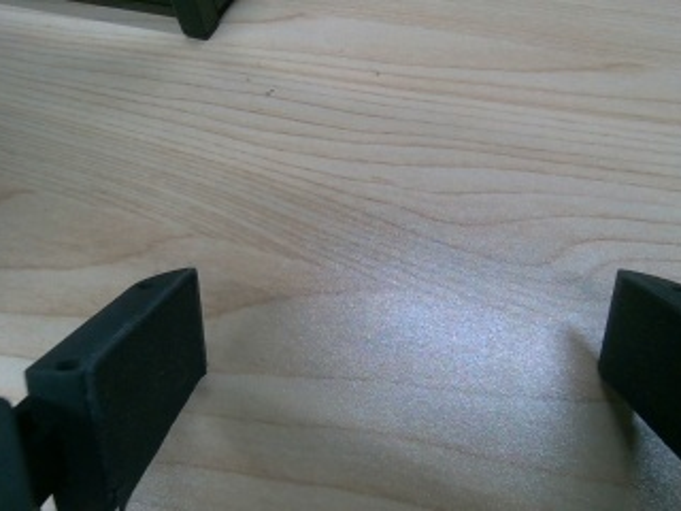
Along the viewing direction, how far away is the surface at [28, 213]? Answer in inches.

5.1 in

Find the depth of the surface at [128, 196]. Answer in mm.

129 mm

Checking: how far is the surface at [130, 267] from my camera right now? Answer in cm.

11.8 cm

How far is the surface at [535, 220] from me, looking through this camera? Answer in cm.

11.7 cm

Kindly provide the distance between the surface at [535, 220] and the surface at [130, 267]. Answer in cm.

10.4 cm

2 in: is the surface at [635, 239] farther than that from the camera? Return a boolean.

true

